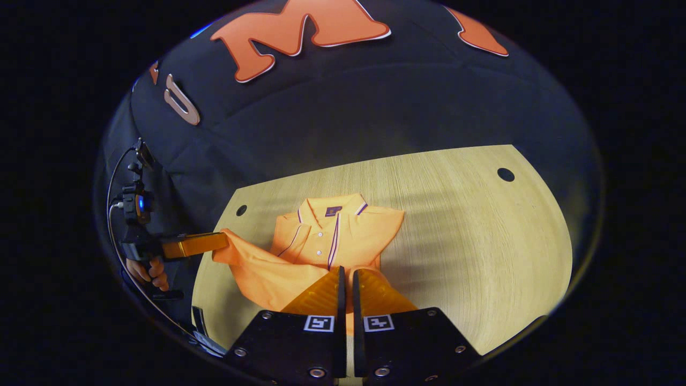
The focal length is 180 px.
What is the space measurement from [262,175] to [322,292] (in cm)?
56.6

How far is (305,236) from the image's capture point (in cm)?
34.3

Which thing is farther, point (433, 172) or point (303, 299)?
point (433, 172)

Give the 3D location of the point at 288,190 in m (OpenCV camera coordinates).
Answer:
(-0.170, -0.026, 0.505)

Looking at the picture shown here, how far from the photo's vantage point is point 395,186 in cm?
38.3

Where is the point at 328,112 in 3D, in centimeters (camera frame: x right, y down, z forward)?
(-3.5, -22.5, 35.6)

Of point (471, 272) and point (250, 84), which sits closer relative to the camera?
point (471, 272)

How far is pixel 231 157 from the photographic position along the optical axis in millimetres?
499

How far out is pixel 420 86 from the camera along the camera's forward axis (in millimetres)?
264

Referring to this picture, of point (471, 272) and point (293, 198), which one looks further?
point (293, 198)

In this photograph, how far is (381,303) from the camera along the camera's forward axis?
0.086 m

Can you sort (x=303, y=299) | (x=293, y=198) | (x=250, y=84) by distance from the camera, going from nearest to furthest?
(x=303, y=299) < (x=250, y=84) < (x=293, y=198)

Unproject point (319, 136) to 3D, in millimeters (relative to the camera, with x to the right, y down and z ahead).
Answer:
(-64, -179, 421)

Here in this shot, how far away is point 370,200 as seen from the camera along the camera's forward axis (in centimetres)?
37.9

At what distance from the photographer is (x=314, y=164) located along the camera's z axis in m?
0.510

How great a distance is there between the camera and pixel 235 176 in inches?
22.45

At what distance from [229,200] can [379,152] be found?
68.0 centimetres

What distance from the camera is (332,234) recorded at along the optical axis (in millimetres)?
332

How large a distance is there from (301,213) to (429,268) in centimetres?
30.6

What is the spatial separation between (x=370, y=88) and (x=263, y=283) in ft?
1.467

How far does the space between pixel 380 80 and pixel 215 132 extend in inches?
19.84

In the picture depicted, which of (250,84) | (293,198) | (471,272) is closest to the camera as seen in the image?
(471,272)

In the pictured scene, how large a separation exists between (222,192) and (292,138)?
0.479 metres
